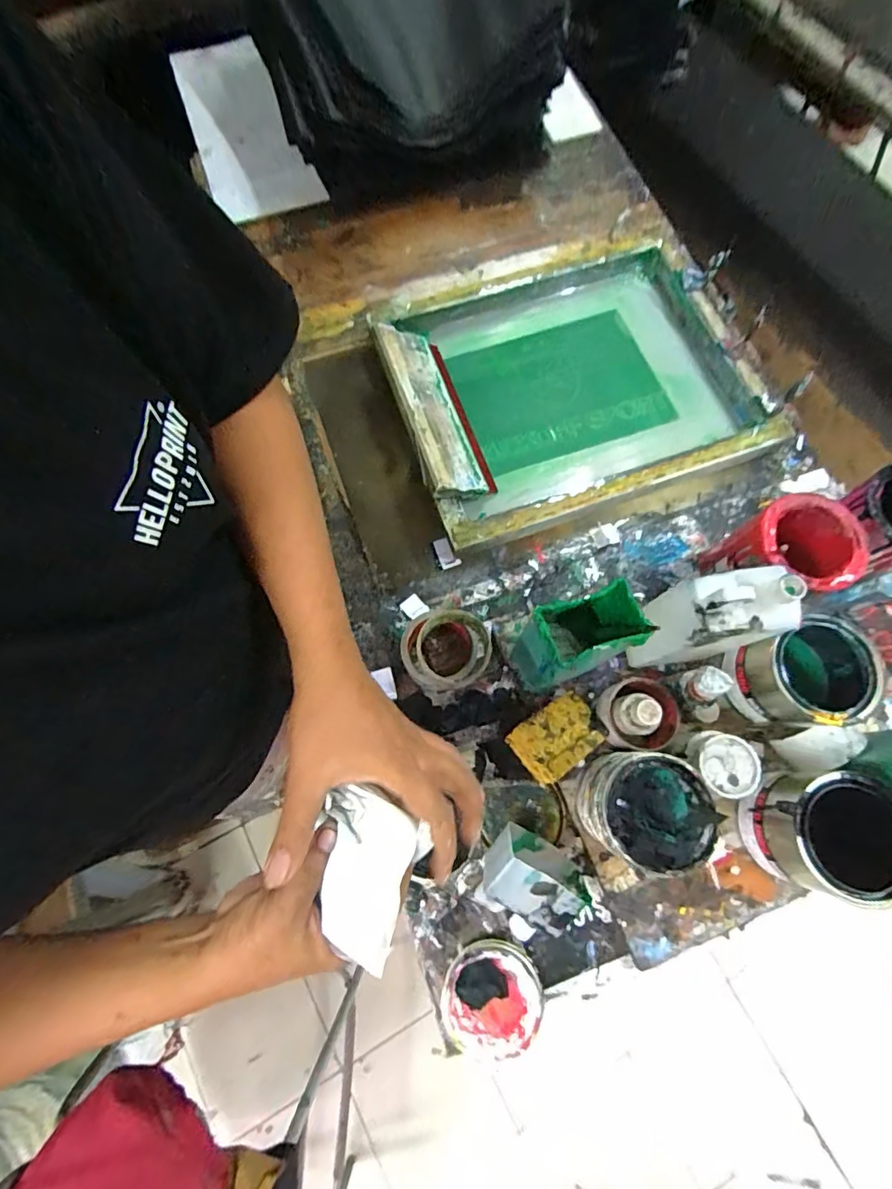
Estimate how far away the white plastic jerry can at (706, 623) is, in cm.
54.0
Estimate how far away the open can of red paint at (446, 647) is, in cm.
60.9
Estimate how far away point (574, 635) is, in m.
0.519
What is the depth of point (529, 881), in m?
0.499
